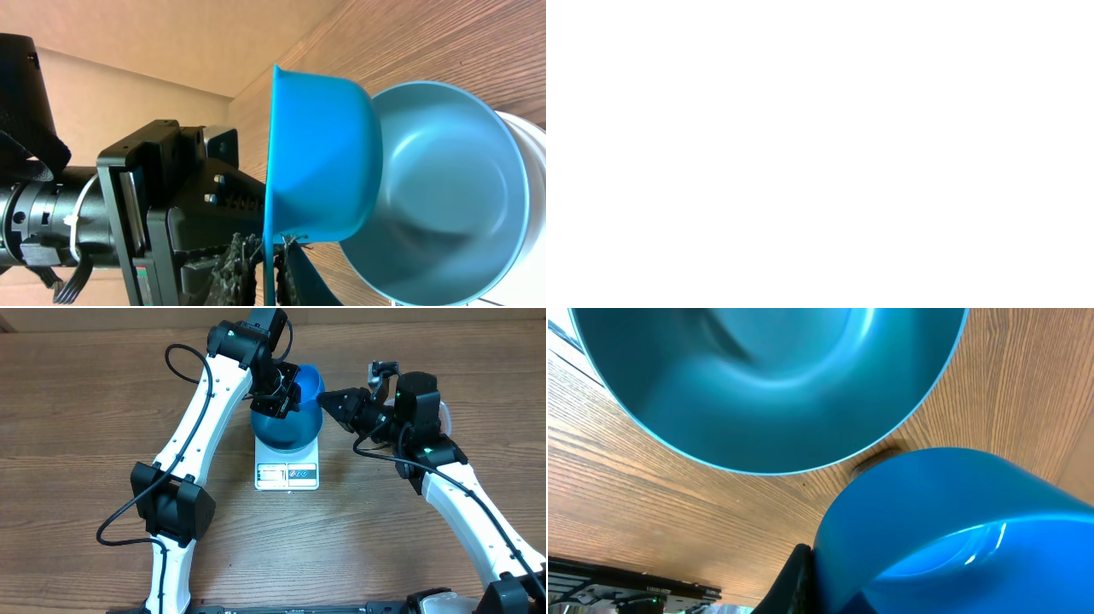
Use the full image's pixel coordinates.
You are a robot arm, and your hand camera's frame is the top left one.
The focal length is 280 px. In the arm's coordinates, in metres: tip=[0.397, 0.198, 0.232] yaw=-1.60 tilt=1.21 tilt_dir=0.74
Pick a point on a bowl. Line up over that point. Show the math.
Bowl: at (452, 188)
Where the gripper would land: (530, 248)
Gap right in the image ≈ -0.046 m
Gap up in the image ≈ 0.049 m
Image right, in the arm's axes = (cos(yaw), sin(yaw)) = (cos(-1.60), sin(-1.60)) = (-0.029, -1.000)
Image up, in the arm's axes = (-sin(yaw), cos(yaw)) = (1.000, -0.029)
Move = gap right · image right + gap up · image up = -0.046 · (-0.029, -1.000) + 0.049 · (1.000, -0.029) = (0.050, 0.045) m
Goal = tip + move = (0.397, 0.198) + (0.050, 0.045) = (0.447, 0.243) m
Length of the move = √(0.050² + 0.045²) = 0.067 m
Lined up already (within 0.02 m)? 0.067 ≥ 0.02, so no
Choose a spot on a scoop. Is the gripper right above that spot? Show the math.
Scoop: at (319, 153)
Where the gripper would land: (530, 248)
Gap right in the image ≈ 0.018 m (measured in the arm's xy plane; from this camera angle, the point appears left of the landing spot)
Gap up in the image ≈ 0.033 m
Image right, in the arm's axes = (cos(yaw), sin(yaw)) = (cos(-1.60), sin(-1.60)) = (-0.029, -1.000)
Image up, in the arm's axes = (-sin(yaw), cos(yaw)) = (1.000, -0.029)
Move = gap right · image right + gap up · image up = 0.018 · (-0.029, -1.000) + 0.033 · (1.000, -0.029) = (0.032, -0.019) m
Goal = tip + move = (0.397, 0.198) + (0.032, -0.019) = (0.429, 0.179) m
Length of the move = √(0.032² + (-0.019)²) = 0.037 m
Lined up (within 0.02 m)? 0.037 ≥ 0.02, so no
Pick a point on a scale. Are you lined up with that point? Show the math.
Scale: at (533, 144)
Where the gripper would land: (530, 248)
Gap right in the image ≈ 0.015 m
Gap up in the image ≈ 0.071 m
Image right, in the arm's axes = (cos(yaw), sin(yaw)) = (cos(-1.60), sin(-1.60)) = (-0.029, -1.000)
Image up, in the arm's axes = (-sin(yaw), cos(yaw)) = (1.000, -0.029)
Move = gap right · image right + gap up · image up = 0.015 · (-0.029, -1.000) + 0.071 · (1.000, -0.029) = (0.071, -0.017) m
Goal = tip + move = (0.397, 0.198) + (0.071, -0.017) = (0.468, 0.181) m
Length of the move = √(0.071² + (-0.017)²) = 0.073 m
Lined up (within 0.02 m)? 0.073 ≥ 0.02, so no
